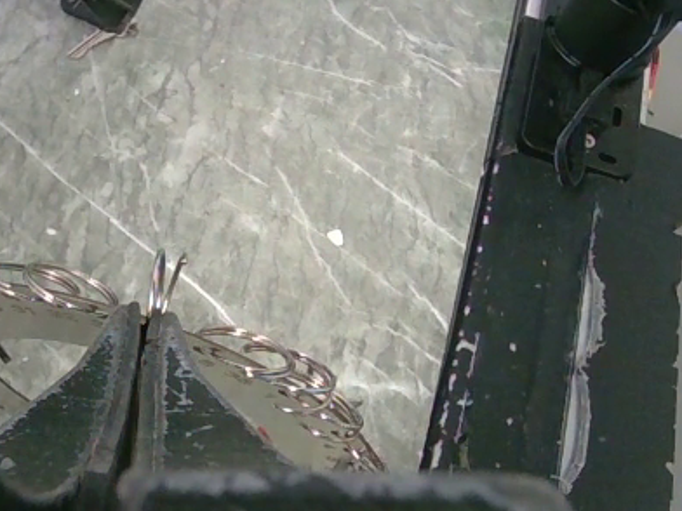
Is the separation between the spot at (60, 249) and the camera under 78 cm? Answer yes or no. yes
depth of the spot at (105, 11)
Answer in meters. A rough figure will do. I'd say 0.42 m.
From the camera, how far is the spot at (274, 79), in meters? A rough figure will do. The depth is 0.48 m.
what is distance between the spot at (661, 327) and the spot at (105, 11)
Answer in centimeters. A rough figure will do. Close to 36 cm.
